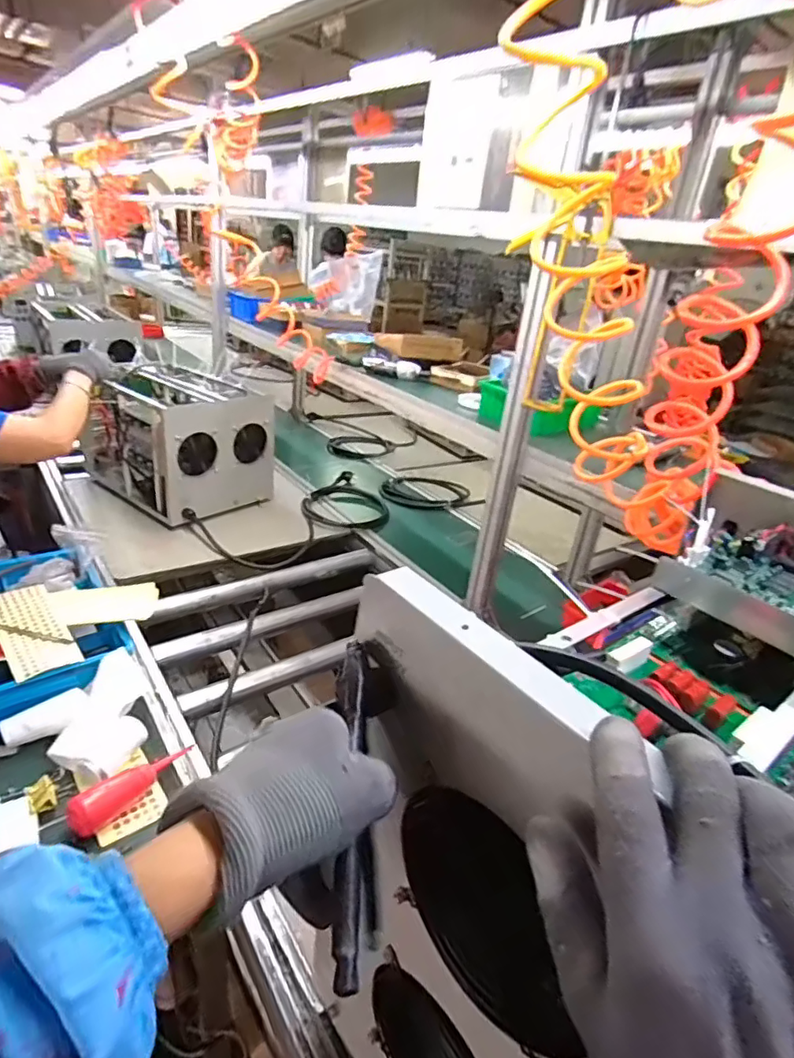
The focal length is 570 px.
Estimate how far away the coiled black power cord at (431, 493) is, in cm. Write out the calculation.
Edges: (379, 490), (484, 501)
Actual span ≈ 33.6 cm
Apparent span = √((484 - 379)² + (501 - 490)²) = 106 px
Depth = focal length × actual span / apparent span = 570 × 33.6 / 106 = 180.7 cm
